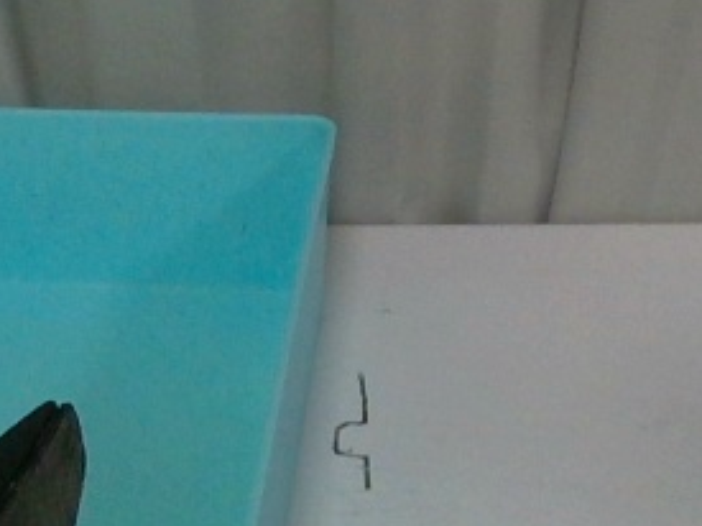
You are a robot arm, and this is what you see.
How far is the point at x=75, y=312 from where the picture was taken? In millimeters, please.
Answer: 530 mm
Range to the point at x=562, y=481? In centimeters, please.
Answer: 44.1 cm
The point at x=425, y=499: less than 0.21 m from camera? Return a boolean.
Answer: False
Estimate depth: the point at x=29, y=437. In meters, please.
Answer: 0.093 m
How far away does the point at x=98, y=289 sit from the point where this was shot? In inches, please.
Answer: 21.5 in
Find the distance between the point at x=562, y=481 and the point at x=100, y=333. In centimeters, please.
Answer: 23.6 cm
